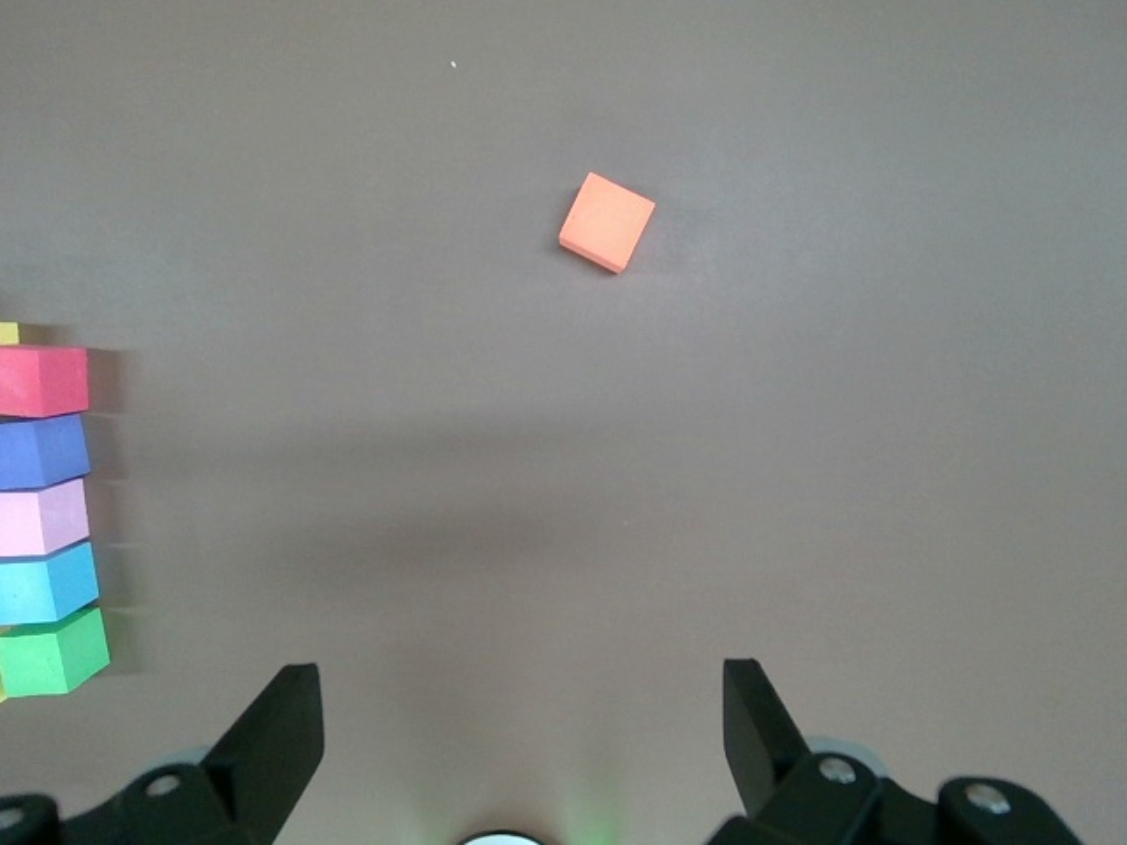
Estimate how far from the lens the orange cube at [604, 224] is. Measure in cm. Format: JSON
Answer:
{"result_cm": 56.9}
will need to grip the orange cube at [604, 224], how wide is it
Measure in cm. Format: JSON
Answer:
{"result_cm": 6.2}
i need the depth for the purple block at [41, 520]
Measure in cm. Format: JSON
Answer:
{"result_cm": 61.8}
